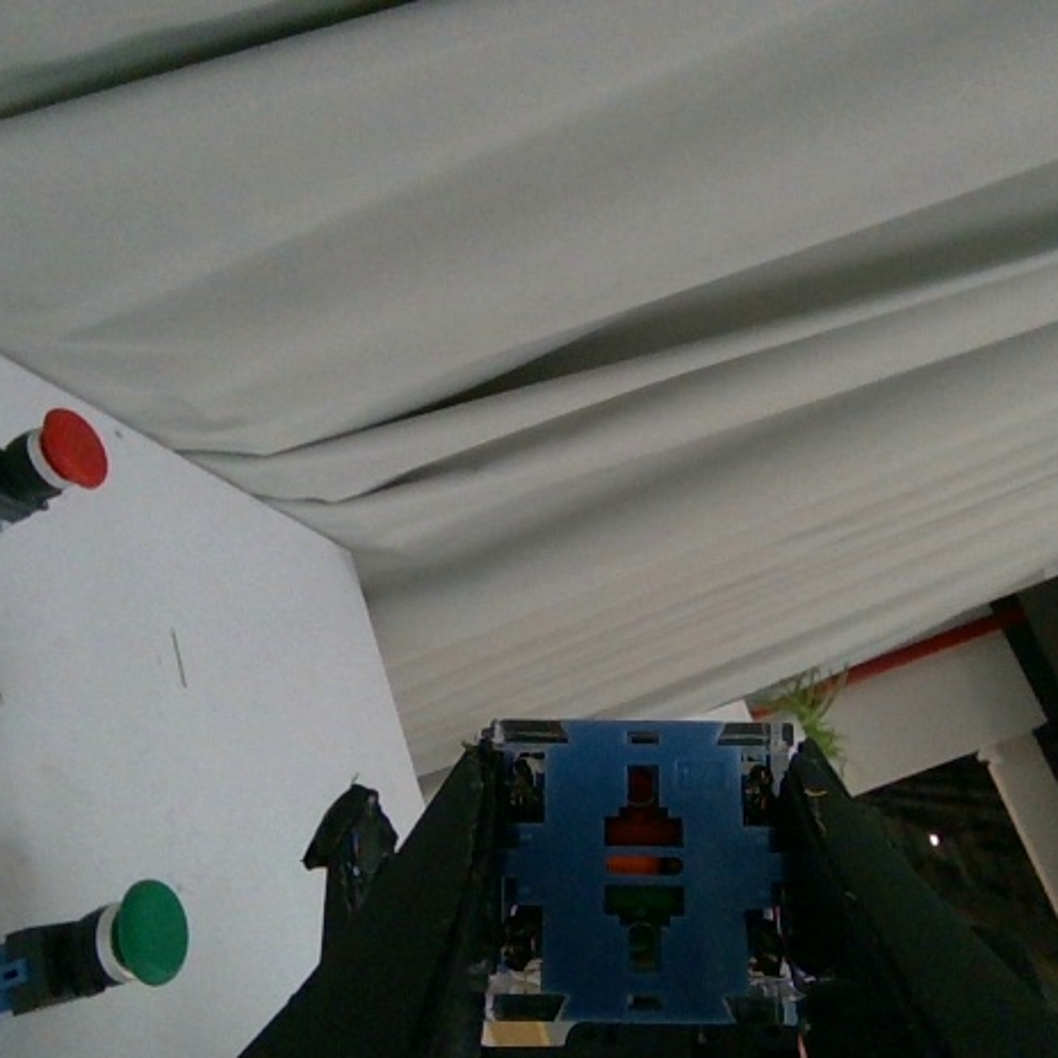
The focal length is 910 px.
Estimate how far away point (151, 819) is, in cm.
48.6
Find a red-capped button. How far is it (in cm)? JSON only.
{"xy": [74, 450], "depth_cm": 41.0}
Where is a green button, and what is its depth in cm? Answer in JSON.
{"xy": [149, 929], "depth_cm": 33.5}
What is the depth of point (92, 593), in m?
0.507
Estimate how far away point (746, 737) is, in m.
0.093
